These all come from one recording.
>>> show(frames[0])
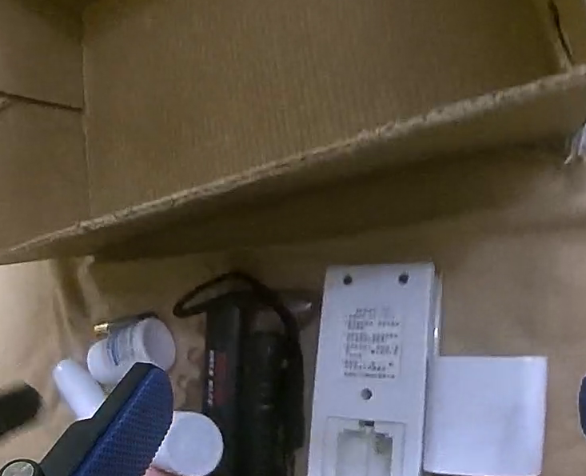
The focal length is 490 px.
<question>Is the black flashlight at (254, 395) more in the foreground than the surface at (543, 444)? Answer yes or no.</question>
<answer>No.</answer>
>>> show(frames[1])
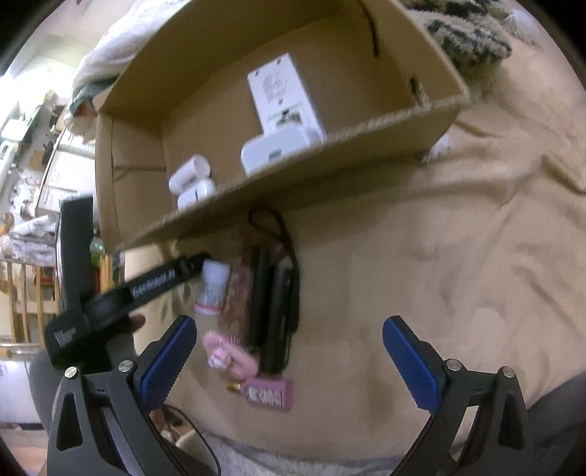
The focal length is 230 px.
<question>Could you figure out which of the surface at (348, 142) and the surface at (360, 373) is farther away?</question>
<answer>The surface at (360, 373).</answer>
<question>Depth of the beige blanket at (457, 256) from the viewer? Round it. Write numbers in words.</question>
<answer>Twelve centimetres.</answer>
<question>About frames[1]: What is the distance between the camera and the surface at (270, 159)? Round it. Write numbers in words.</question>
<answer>Twelve centimetres.</answer>
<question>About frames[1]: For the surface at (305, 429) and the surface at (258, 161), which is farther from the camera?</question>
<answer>The surface at (305, 429).</answer>
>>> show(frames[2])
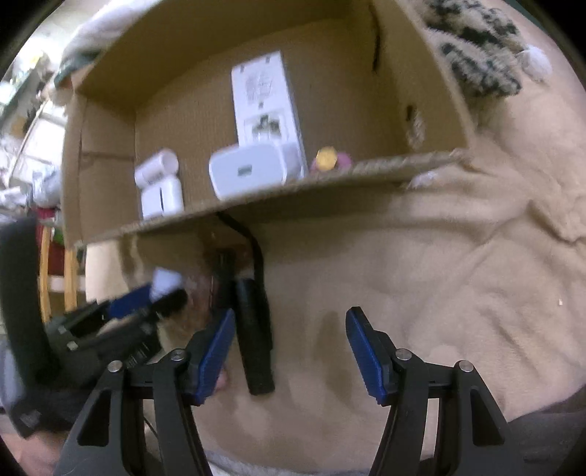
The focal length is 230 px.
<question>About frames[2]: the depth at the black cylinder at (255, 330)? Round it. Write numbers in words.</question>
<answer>Fifteen centimetres.</answer>
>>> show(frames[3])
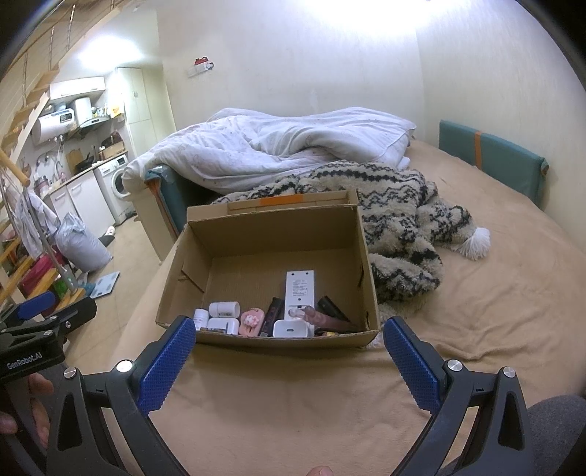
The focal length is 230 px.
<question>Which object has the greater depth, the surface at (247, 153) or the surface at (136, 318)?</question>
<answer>The surface at (247, 153).</answer>
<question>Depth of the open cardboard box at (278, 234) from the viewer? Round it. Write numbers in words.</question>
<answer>Thirty-seven centimetres.</answer>
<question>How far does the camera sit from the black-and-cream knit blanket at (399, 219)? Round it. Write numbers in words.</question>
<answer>Thirty-nine centimetres.</answer>
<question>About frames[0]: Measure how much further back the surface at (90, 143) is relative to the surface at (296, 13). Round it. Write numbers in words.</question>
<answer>Seven centimetres.</answer>
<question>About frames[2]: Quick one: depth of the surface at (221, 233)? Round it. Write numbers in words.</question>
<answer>Seventeen centimetres.</answer>
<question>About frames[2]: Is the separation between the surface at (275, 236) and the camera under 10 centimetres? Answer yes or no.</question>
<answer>No.</answer>
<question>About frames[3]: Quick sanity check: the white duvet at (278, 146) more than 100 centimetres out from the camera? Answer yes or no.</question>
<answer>No.</answer>
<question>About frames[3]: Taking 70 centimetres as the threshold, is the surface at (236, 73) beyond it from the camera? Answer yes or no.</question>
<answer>Yes.</answer>
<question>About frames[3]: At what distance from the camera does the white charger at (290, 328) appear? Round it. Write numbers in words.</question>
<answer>Twenty-six centimetres.</answer>
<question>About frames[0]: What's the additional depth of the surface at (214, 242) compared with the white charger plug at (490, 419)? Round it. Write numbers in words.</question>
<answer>Ten centimetres.</answer>
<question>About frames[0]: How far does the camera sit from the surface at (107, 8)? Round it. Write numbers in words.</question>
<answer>Twenty-nine centimetres.</answer>
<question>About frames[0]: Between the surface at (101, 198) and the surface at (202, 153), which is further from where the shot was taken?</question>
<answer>The surface at (101, 198).</answer>
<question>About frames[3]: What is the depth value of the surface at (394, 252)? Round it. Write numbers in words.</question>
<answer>Thirty-five centimetres.</answer>
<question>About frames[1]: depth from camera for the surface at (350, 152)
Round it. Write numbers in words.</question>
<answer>Ten centimetres.</answer>
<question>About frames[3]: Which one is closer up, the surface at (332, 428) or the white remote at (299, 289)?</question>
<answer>The surface at (332, 428).</answer>
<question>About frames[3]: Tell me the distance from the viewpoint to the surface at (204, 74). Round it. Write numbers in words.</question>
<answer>One hundred twenty-four centimetres.</answer>
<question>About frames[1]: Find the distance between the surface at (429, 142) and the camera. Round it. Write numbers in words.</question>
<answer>Ten centimetres.</answer>
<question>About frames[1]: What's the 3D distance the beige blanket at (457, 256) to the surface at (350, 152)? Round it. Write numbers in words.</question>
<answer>Ten centimetres.</answer>
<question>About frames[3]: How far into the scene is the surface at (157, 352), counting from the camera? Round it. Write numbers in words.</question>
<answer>Seven centimetres.</answer>
